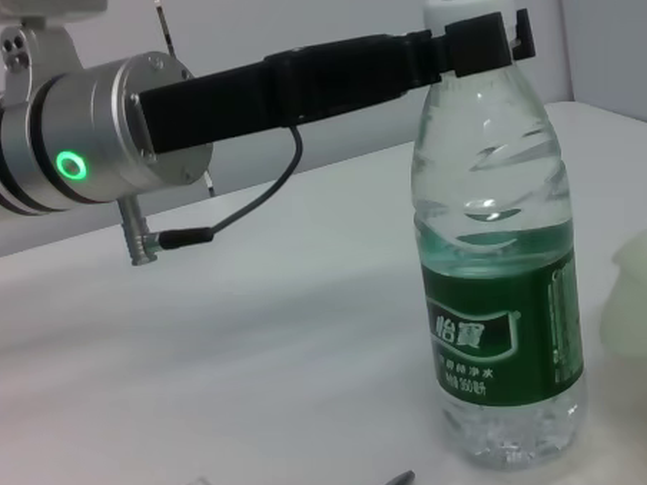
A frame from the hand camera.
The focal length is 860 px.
In reality, the bottle is 57 mm wide.
Taking its longest dimension, the bottle measures about 156 mm.
